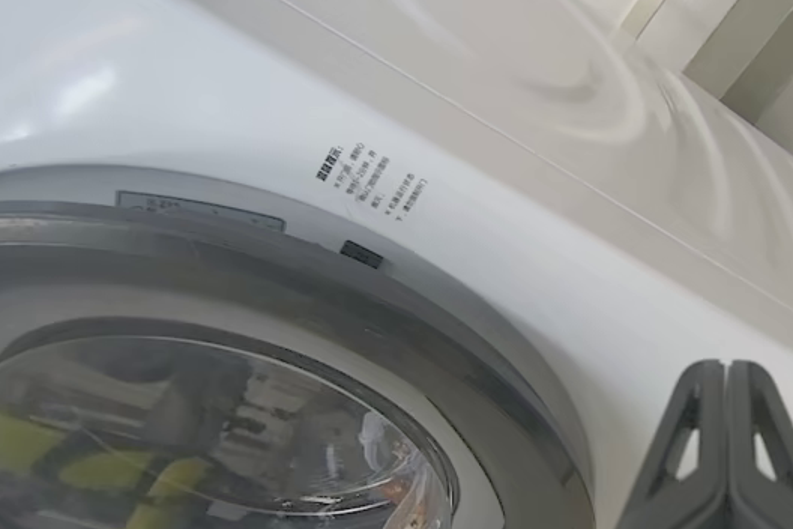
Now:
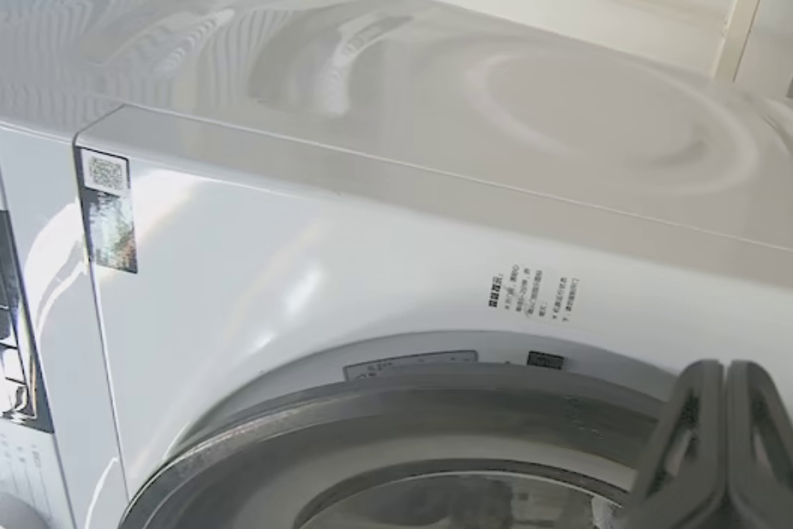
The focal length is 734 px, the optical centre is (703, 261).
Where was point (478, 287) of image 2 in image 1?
[309, 153]
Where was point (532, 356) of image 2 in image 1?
[348, 246]
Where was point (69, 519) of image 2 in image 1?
out of view
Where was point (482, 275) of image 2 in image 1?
[319, 142]
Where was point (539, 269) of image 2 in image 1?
[387, 157]
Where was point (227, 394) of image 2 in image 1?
out of view
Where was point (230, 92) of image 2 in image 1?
out of view
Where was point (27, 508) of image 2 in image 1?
out of view
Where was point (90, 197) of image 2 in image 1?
out of view
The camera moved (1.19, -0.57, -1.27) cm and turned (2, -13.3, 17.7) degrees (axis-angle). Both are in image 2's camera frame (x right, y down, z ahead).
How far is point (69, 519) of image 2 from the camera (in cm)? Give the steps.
Match in image 1: out of view, so can't triangulate
Depth ≈ 44.0 cm
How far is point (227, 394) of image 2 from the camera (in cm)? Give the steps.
Match in image 1: out of view, so can't triangulate
Depth ≈ 39.0 cm
